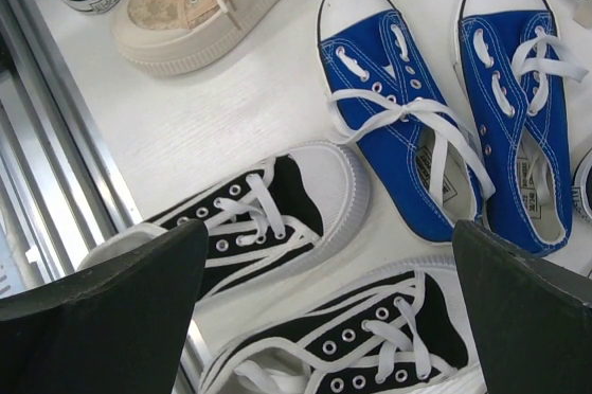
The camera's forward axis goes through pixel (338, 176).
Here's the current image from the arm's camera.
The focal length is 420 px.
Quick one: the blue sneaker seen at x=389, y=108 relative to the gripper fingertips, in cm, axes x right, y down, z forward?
(4.1, -7.1, 16.2)
